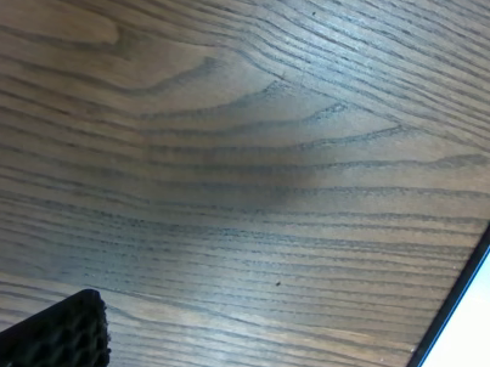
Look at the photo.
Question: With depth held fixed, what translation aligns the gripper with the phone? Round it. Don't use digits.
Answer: Right ten centimetres; down fourteen centimetres

